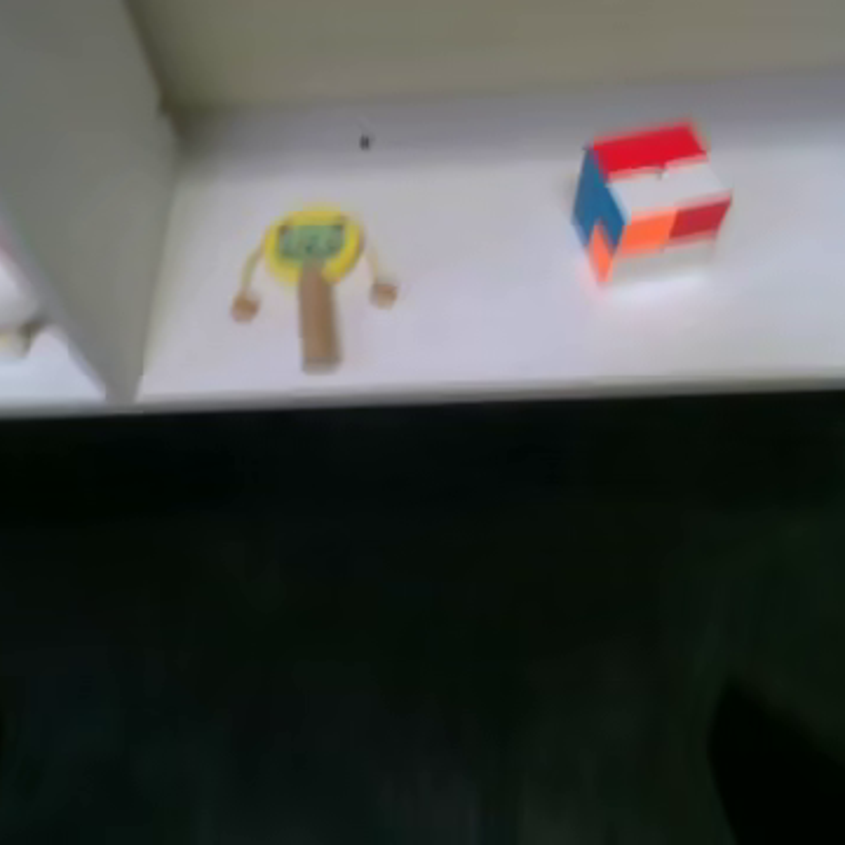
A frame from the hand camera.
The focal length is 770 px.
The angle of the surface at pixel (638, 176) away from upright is 88°.
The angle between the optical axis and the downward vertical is 28°.
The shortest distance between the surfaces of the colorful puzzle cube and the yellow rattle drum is 9.2 cm.
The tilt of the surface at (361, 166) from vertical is 90°.
